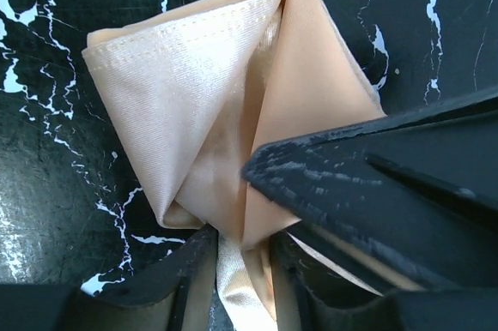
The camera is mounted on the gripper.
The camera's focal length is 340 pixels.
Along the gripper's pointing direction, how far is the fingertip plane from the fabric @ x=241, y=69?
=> About 1.3 in.
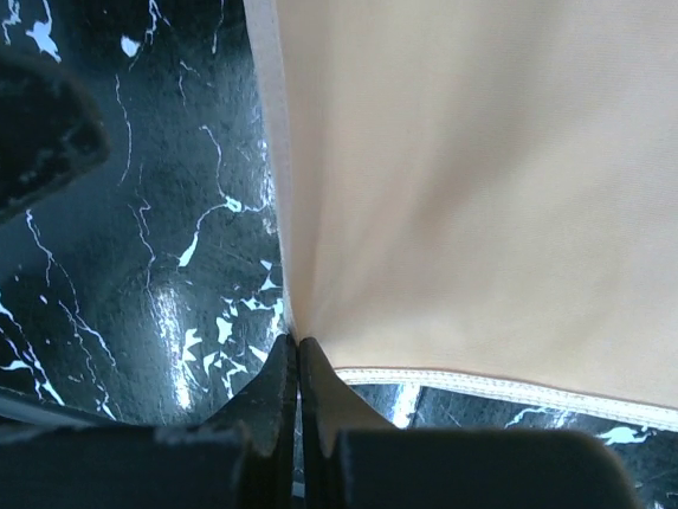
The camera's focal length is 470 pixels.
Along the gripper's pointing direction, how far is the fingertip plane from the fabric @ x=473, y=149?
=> About 1.2 in.
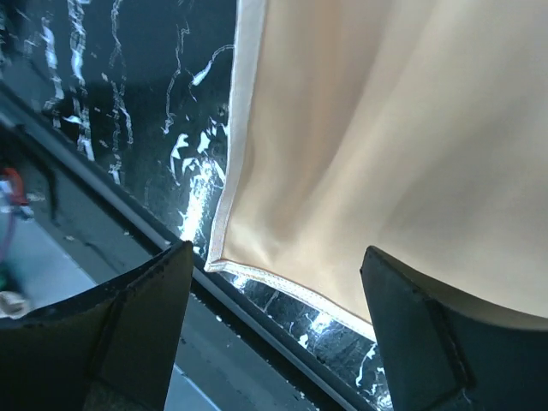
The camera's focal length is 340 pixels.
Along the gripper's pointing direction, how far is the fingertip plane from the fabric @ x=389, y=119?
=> About 1.4 in.
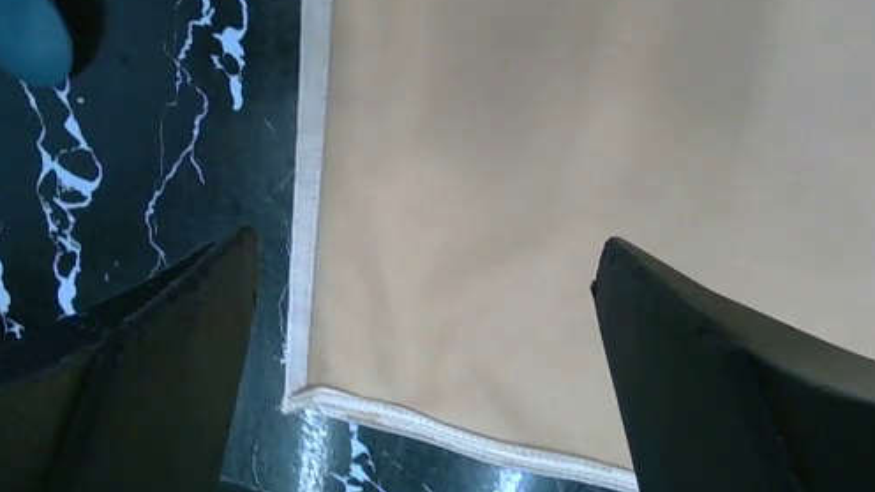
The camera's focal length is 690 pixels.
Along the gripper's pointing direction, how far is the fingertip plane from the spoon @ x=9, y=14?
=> About 3.6 in.
